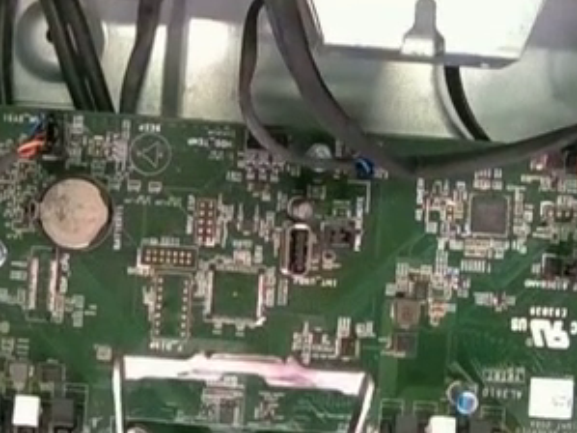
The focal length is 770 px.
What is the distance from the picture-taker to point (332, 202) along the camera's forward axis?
0.230 metres

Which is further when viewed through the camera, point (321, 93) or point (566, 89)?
point (566, 89)

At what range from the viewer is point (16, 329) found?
222mm

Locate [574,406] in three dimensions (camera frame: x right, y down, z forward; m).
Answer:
(0.085, 0.056, 0.239)

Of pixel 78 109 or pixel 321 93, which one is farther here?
pixel 78 109

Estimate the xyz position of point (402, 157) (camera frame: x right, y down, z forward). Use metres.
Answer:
(0.031, -0.016, 0.214)

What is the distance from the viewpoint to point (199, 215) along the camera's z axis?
0.226 m

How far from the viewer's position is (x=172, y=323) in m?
0.227

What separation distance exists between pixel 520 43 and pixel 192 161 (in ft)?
0.350

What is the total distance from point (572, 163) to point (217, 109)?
0.105 m

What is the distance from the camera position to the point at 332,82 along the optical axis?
0.793ft

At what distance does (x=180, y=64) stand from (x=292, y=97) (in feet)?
0.121

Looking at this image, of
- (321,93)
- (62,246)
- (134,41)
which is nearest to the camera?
(321,93)

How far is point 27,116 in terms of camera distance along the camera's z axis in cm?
22.1

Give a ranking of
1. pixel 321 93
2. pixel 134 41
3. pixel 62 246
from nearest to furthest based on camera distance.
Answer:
pixel 321 93 → pixel 62 246 → pixel 134 41

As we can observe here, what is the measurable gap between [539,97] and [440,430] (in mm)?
108

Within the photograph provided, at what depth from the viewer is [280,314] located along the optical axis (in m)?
0.230

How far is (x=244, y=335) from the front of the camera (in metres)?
0.229

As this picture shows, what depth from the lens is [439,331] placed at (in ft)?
0.769

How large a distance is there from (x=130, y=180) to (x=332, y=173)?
2.37 inches

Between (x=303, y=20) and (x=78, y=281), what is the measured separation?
11.1 centimetres

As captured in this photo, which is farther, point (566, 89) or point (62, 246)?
point (566, 89)

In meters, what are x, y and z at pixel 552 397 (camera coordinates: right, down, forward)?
(0.078, 0.053, 0.238)
